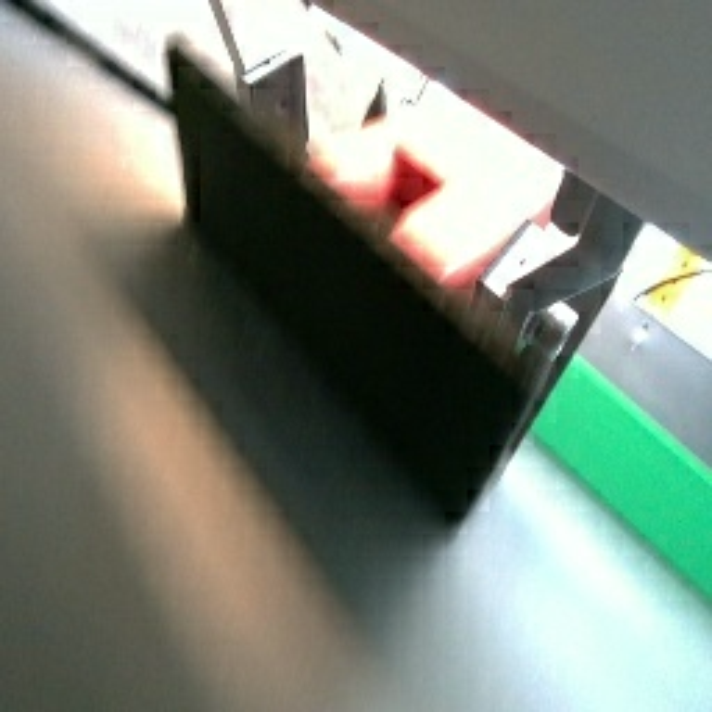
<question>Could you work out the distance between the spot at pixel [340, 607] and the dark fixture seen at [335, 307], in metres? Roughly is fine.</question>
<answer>0.06 metres</answer>
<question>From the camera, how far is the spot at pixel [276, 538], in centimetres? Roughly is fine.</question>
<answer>7 centimetres</answer>
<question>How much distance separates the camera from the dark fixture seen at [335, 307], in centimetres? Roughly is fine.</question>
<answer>11 centimetres</answer>
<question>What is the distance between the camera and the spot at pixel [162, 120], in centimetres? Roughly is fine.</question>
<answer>27 centimetres</answer>
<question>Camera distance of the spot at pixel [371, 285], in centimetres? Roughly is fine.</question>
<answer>10 centimetres</answer>
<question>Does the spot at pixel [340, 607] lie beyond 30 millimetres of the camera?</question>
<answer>yes</answer>
